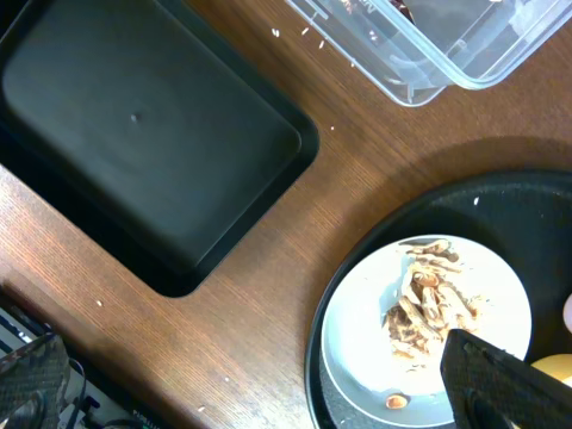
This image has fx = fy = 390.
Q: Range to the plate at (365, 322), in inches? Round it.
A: 14 inches
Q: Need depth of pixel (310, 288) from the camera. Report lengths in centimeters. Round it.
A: 37 centimeters
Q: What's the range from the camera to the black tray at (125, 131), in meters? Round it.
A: 0.33 meters
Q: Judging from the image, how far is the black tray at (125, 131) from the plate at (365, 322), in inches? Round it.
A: 11 inches
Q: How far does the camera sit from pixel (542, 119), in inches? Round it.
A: 14 inches
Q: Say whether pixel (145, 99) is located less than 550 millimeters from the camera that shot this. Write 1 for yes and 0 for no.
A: 1
